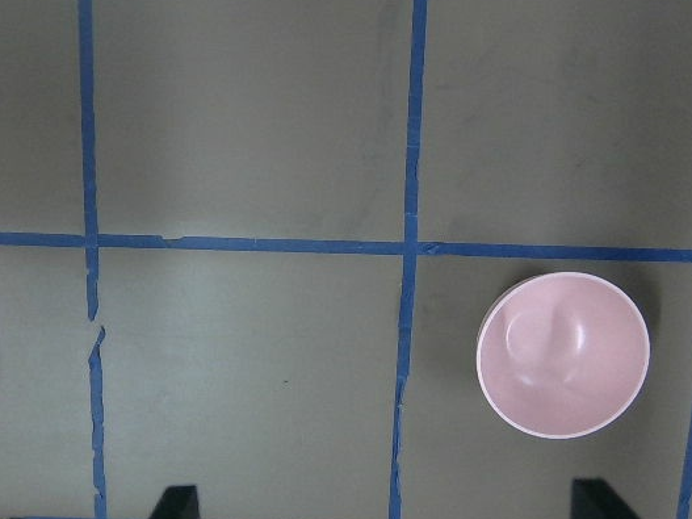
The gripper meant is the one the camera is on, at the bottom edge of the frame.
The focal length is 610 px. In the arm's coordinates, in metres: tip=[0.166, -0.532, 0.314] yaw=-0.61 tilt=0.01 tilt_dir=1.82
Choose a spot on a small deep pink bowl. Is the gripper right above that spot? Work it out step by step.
Small deep pink bowl: pixel (563, 352)
Where the gripper would land: (357, 311)
Gap right in the image ≈ 0.159 m
Gap up in the image ≈ -0.035 m
Image right, in the arm's axes = (cos(yaw), sin(yaw)) = (cos(-0.61), sin(-0.61)) = (0.820, -0.573)
Image up, in the arm's axes = (-sin(yaw), cos(yaw)) = (0.573, 0.820)
Move = gap right × image right + gap up × image up = 0.159 × (0.820, -0.573) + (-0.035) × (0.573, 0.820) = (0.110, -0.120) m
Goal = tip + move = (0.166, -0.532) + (0.110, -0.120) = (0.276, -0.652) m
Distance to move = √(0.110² + (-0.120)²) = 0.163 m
Lined up (within 0.02 m)? 0.163 ≥ 0.02, so no
